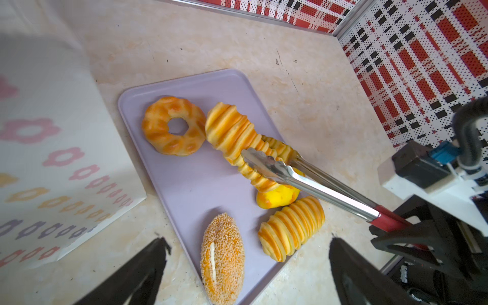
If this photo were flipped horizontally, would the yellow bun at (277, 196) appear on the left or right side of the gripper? Left
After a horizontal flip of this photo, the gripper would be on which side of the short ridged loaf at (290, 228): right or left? Right
